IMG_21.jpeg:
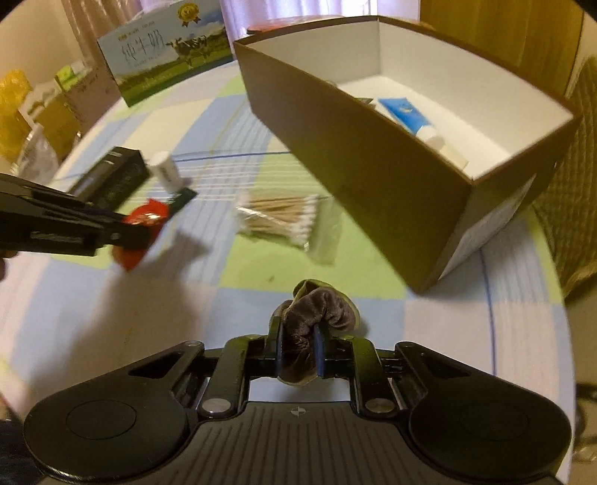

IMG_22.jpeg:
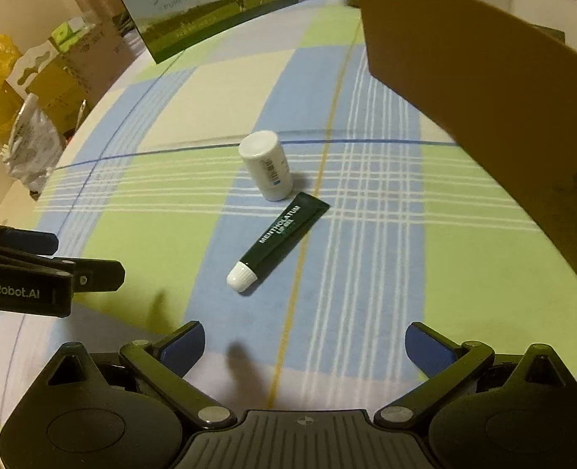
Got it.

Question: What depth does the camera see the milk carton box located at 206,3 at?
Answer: 39.3 cm

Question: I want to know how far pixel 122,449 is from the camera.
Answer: 4.0 cm

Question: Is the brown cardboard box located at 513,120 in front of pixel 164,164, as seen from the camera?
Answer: Yep

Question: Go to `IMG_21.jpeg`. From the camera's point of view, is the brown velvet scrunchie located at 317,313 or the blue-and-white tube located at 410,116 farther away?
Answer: The blue-and-white tube

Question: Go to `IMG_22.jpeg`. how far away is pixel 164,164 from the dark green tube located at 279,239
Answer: 16.3 cm

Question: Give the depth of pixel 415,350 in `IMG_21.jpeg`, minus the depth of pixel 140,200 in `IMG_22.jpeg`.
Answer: -18.7 cm

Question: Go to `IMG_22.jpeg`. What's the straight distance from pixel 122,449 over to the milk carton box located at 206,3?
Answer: 55.5 cm

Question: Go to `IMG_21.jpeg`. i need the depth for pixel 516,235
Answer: 21.0 cm

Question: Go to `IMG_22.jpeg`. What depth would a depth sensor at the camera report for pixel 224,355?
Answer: 17.2 cm

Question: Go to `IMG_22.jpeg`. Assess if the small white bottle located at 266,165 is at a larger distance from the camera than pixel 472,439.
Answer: Yep

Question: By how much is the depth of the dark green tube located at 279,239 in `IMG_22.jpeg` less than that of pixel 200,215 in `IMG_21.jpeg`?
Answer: 7.7 cm

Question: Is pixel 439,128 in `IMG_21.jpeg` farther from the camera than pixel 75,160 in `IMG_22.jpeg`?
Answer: Nope

